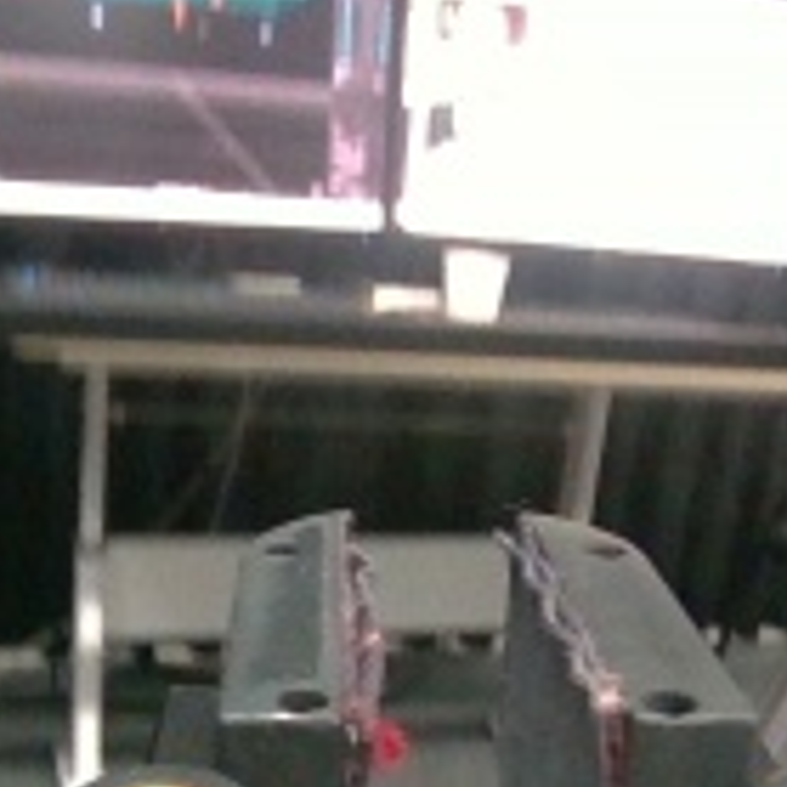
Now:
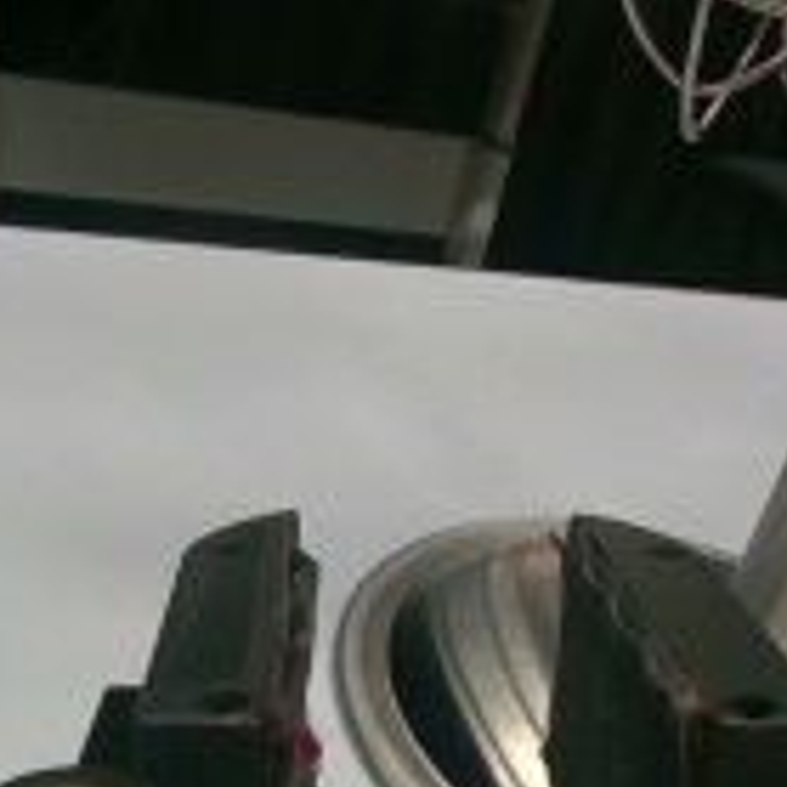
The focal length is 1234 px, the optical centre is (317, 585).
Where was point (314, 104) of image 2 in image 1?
[396, 524]
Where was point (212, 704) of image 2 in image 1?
on the gripper
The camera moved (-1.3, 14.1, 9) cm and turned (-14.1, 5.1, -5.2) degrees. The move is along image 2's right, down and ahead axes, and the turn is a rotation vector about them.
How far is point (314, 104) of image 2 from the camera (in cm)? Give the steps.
Same point in image 1: (396, 524)
Lens distortion: small
Without the rotation = (396, 524) rotated by (14.1, -5.1, 5.2) degrees = (306, 213)
Shift in y = 213 - 104 = 109 px
Pixels from centre = 213 - 585 = -372 px
Depth = (focal length * move down - pixels from centre * move ahead) / shift = (1234 * 14.1 - (-372) * 9) / 109 = (17399.4 - (-3348)) / 109 = 20747.4 / 109 = 190.3 cm
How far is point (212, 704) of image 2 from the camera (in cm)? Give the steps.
Same point in image 1: it moves with the camera, so can't triangulate
Estimated depth ~ 7.6 cm
